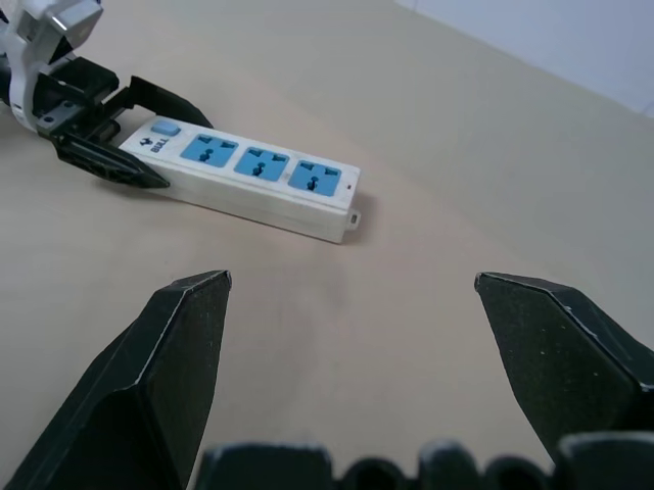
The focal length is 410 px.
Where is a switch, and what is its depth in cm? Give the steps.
Location: (165, 128)
Edges: (154, 124), (179, 131)
Size in the image = √((179 - 154)² + (131 - 124)²) = 26 px
Real size ≈ 2.0 cm
Distance from the camera = focal length · real size / size in the image = 410 · 2.0 / 26 = 31.5 cm
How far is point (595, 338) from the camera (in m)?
0.06
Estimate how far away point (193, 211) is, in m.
0.31
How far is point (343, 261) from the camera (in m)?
0.30
